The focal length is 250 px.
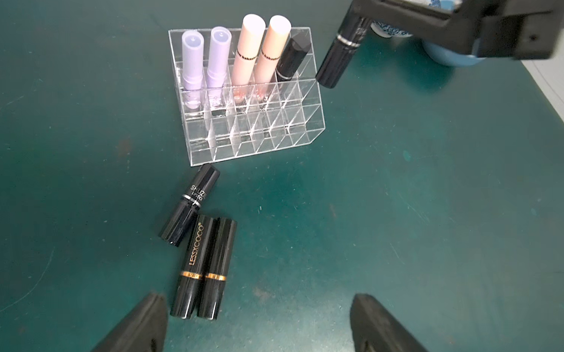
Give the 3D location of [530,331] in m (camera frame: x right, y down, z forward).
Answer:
(0.288, 0.170, 0.332)

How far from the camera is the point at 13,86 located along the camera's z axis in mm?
215

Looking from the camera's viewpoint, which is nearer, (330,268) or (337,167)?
(330,268)

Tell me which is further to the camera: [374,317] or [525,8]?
[525,8]

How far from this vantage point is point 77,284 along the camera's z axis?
0.632 ft

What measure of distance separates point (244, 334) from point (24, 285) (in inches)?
7.04

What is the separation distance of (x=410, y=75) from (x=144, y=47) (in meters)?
0.380

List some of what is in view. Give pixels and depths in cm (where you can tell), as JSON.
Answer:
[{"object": "green mat", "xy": [18, 142], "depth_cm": 20.4}, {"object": "single lipstick", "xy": [189, 207], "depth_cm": 22.6}, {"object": "clear organizer", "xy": [254, 134]}, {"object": "black tube", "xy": [291, 58]}, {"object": "tilted lipstick", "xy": [340, 55], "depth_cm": 19.7}, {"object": "blue bowl", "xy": [447, 58]}]

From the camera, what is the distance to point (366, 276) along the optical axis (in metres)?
0.282

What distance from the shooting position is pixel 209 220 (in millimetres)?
227

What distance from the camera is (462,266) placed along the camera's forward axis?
1.078ft

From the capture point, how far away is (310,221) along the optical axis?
0.913ft

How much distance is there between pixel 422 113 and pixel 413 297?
0.238m

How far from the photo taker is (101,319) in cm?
19.3

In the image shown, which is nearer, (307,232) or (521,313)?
(307,232)

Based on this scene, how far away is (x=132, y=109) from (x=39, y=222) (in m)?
0.123

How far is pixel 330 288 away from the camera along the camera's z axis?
0.264 metres

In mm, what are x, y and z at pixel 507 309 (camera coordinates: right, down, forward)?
(263, 147, 331)
